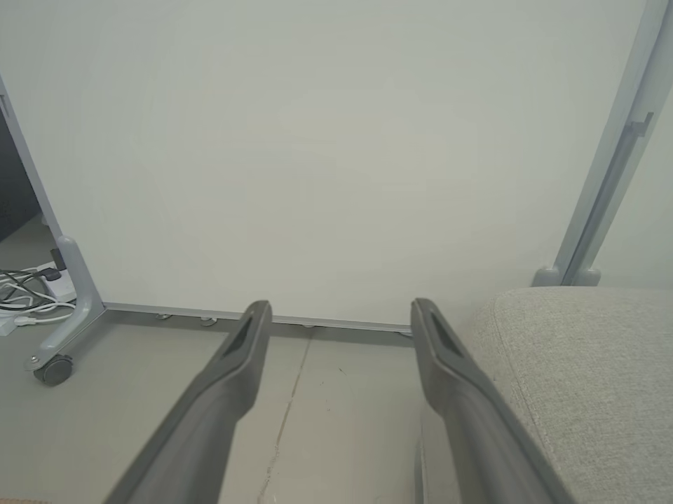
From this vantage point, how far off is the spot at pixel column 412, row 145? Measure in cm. approx. 55.6 centimetres
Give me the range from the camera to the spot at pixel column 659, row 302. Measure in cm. approx. 32.7 centimetres
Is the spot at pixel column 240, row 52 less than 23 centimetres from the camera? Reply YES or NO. NO
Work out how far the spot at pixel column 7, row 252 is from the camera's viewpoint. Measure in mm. approx. 1175 millimetres
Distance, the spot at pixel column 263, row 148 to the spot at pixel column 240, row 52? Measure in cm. approx. 13.6 centimetres
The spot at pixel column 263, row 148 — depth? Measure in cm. approx. 57.9 centimetres
